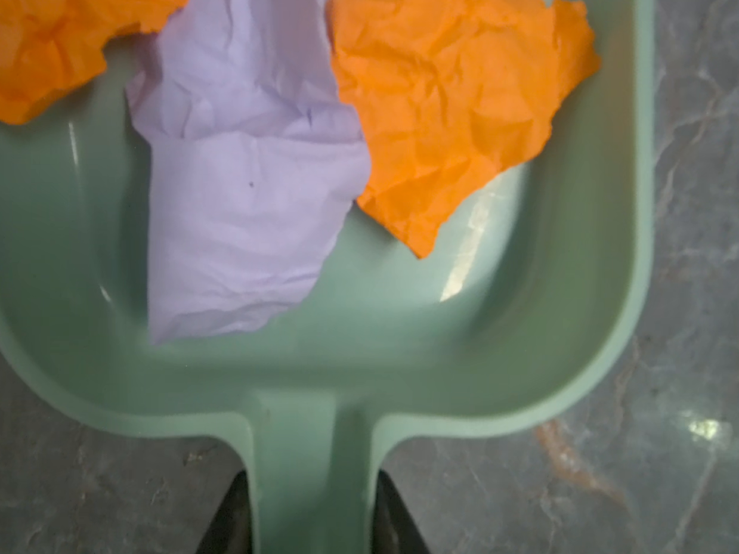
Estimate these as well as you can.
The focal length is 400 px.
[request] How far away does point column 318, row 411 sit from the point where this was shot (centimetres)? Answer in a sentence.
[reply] From the viewpoint of this photo, point column 318, row 411 is 9.2 centimetres away.
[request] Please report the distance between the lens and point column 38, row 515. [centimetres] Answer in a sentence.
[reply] From where the picture was taken, point column 38, row 515 is about 11.1 centimetres away.
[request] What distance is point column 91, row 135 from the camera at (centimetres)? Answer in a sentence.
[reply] The range from the camera to point column 91, row 135 is 9.4 centimetres.
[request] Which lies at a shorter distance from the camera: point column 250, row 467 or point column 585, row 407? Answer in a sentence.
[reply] Looking at point column 250, row 467 and point column 585, row 407, what sits nearer the lens is point column 250, row 467.
